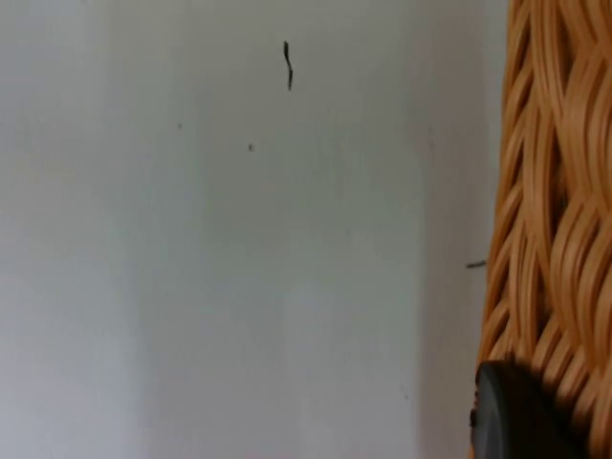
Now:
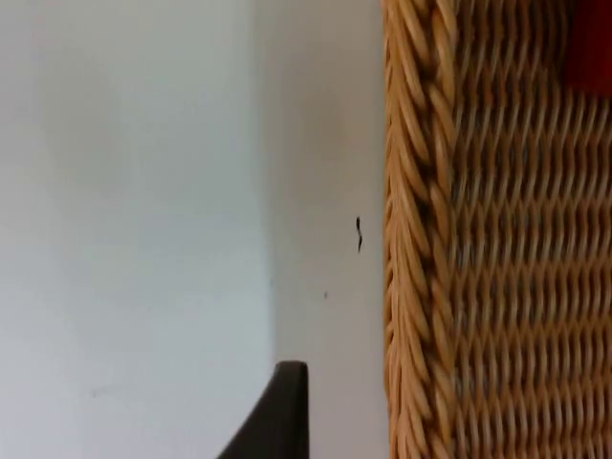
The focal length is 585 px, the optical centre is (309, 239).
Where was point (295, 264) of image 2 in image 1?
[212, 104]
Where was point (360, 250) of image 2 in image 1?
[290, 86]
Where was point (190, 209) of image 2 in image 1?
[67, 23]
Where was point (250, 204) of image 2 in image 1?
[146, 20]
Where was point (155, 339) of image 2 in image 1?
[32, 197]
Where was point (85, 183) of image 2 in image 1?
out of view
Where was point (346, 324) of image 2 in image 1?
[279, 184]
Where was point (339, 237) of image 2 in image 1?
[266, 71]
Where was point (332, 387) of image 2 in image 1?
[265, 262]
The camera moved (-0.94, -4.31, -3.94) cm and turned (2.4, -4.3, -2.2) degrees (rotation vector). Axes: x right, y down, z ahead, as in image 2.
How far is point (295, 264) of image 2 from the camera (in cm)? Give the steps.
In image 1: (212, 104)
Lens distortion: small
With the camera's turn undone = (212, 104) rotated by (-2.4, 4.3, 2.2) degrees = (262, 128)
Parallax in y = 128 - 264 = -136 px
Pixels from centre = 128 - 239 = -111 px
Depth = (focal length · move down - pixels from centre · move ahead) / parallax = (585 · (-4.31) - (-111) · (-3.94)) / (-136) = (-2521.35 - 437.34) / (-136) = -2958.69 / (-136) = 21.8 cm
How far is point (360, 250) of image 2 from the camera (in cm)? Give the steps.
In image 1: (290, 86)
Lens distortion: small
With the camera's turn undone = (290, 86) rotated by (-2.4, 4.3, 2.2) degrees = (339, 112)
Parallax in y = 112 - 250 = -138 px
Pixels from centre = 112 - 239 = -127 px
Depth = (focal length · move down - pixels from centre · move ahead) / parallax = (585 · (-4.31) - (-127) · (-3.94)) / (-138) = (-2521.35 - 500.38) / (-138) = -3021.73 / (-138) = 21.9 cm
